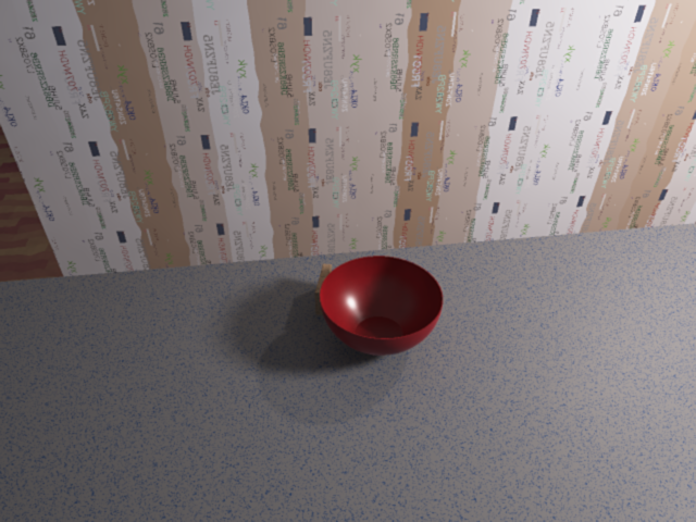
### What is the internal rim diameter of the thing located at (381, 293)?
18.8 cm

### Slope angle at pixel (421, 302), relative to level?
55°

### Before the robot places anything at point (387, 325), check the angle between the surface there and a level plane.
0°

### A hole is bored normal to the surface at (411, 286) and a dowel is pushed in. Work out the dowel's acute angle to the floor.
27°

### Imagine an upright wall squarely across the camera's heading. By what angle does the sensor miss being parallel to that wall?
39°

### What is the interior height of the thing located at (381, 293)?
8.7 cm

